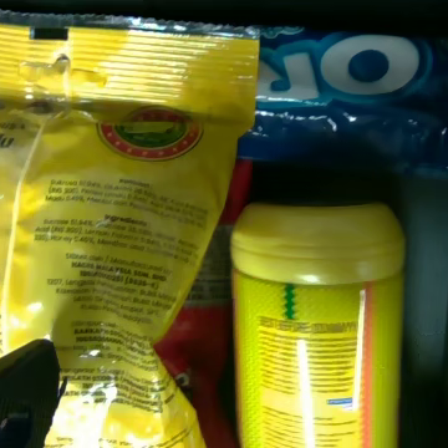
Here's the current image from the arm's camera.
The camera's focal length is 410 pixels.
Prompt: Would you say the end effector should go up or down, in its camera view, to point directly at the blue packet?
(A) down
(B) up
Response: (B) up

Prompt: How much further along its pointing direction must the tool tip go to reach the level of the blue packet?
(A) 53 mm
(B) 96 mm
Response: (A) 53 mm

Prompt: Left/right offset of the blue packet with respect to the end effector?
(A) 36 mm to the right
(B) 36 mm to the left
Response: (A) 36 mm to the right

